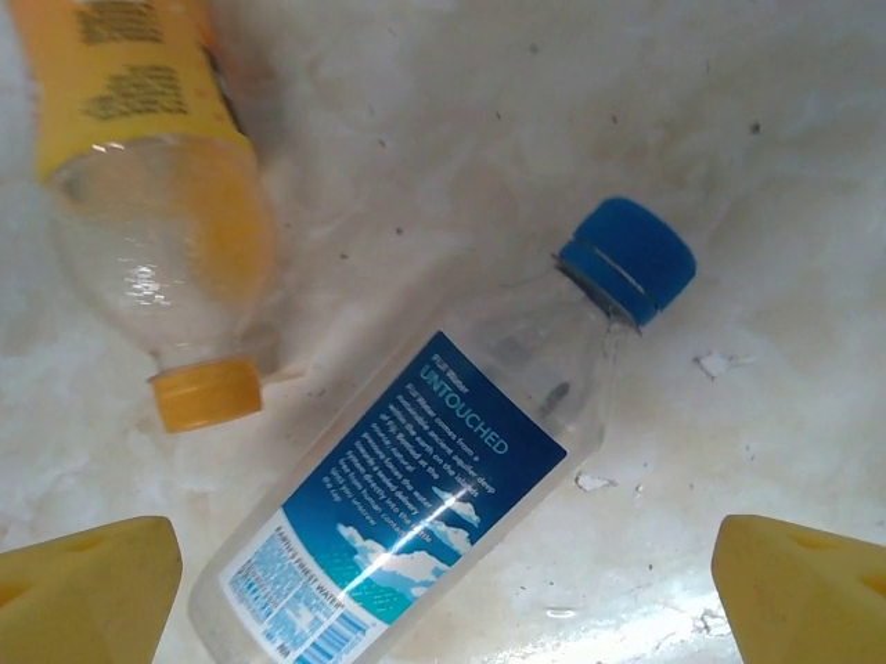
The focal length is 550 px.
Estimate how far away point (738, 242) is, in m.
0.157
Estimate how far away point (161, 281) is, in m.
0.156
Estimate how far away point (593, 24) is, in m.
0.167
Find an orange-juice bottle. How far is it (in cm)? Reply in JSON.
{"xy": [148, 169], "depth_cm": 14.9}
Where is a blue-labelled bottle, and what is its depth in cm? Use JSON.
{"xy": [457, 439], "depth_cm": 12.2}
